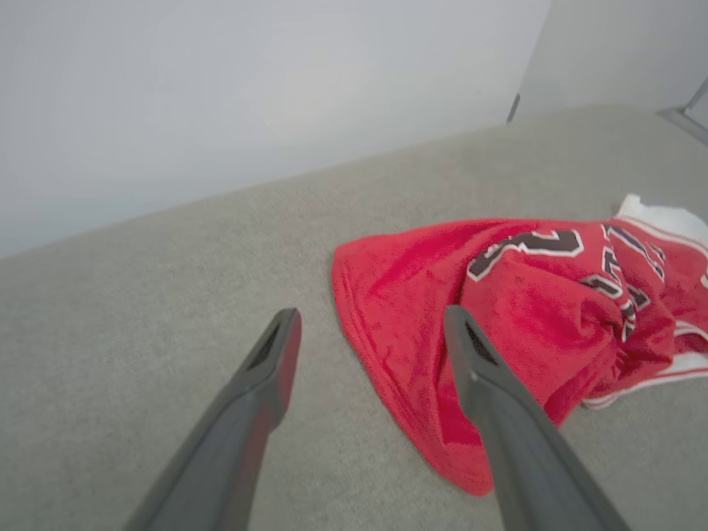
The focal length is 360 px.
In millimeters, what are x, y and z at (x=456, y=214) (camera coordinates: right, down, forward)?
(103, -50, 358)

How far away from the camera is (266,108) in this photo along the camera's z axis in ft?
1.561

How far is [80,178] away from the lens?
43.0cm

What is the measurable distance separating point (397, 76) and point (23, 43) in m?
0.428

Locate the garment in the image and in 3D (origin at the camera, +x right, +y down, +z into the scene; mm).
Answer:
(534, 309), at (116, 29, 228)

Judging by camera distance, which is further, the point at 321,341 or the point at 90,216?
the point at 90,216

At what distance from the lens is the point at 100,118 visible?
39.6 cm

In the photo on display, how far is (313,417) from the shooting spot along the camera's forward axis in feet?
0.806

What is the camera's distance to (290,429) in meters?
0.241

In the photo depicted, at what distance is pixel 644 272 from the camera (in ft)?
0.786

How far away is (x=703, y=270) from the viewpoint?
0.290m

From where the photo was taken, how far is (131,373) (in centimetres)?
26.3

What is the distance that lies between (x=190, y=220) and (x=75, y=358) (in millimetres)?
148

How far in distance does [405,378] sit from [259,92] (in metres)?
0.391

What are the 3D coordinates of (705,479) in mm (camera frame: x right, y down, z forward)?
(252, 154, 235)

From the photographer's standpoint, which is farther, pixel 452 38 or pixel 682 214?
pixel 452 38

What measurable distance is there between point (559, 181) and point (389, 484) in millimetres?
372

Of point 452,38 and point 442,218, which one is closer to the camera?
point 442,218
